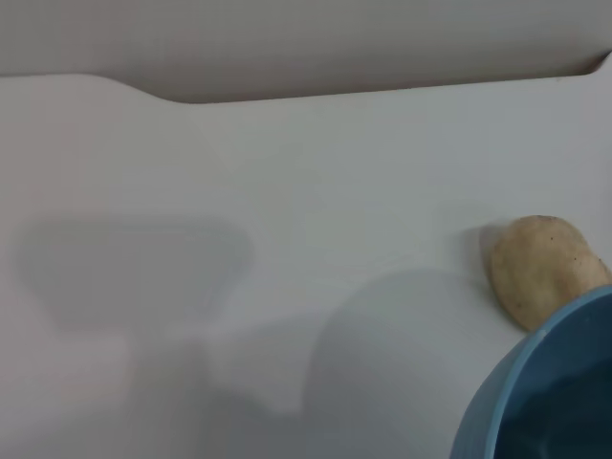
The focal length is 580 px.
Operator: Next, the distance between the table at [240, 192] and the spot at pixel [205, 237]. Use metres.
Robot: 0.033 metres
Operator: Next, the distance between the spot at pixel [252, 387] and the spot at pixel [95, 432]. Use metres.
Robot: 0.067 metres
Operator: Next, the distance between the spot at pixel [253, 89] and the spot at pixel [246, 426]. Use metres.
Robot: 0.201 metres
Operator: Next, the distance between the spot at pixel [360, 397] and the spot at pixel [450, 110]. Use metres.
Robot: 0.200 metres
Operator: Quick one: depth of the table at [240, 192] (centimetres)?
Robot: 30.4 centimetres
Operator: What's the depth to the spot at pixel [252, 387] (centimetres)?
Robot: 26.0 centimetres
